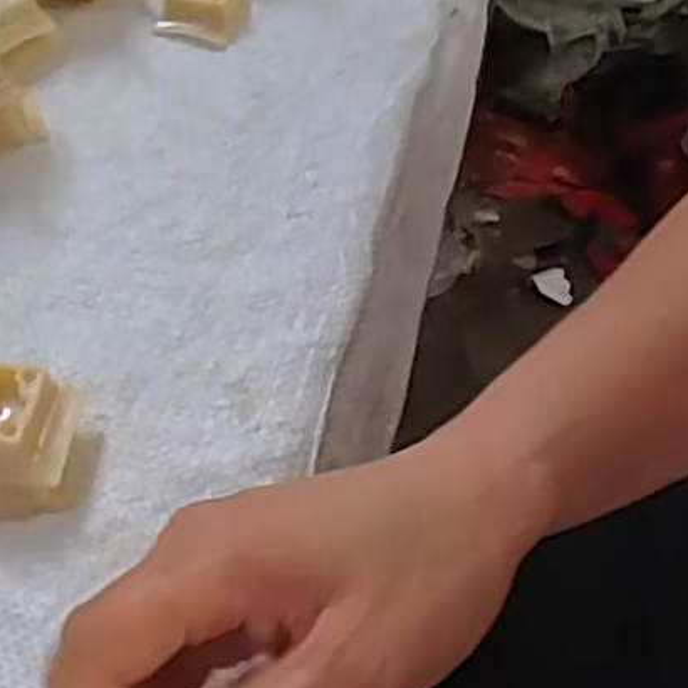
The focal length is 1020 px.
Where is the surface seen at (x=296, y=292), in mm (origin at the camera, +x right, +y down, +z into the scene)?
(-18, -19, 377)

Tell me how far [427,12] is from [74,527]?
0.304 metres

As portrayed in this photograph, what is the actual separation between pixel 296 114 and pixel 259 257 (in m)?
0.085

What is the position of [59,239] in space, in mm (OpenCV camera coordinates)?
(-113, -41, 395)

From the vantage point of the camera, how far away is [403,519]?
229 mm

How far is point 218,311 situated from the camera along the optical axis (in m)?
0.370

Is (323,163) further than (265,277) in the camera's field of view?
Yes

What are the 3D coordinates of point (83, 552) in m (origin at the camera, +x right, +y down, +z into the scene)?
(-0.080, 0.063, 0.310)

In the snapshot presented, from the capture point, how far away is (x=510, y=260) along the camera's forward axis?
4.484ft

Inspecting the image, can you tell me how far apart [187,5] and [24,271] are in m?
0.164

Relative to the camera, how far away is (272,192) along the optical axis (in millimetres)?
409

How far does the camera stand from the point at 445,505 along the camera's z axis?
236 mm

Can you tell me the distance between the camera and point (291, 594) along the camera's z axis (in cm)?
21.7

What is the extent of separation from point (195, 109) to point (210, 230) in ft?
0.250

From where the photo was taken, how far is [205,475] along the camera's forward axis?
0.328 metres

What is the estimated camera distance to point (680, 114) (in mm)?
1424

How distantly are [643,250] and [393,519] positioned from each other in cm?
13.6

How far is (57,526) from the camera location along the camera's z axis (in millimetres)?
316

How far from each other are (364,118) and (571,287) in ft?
3.061
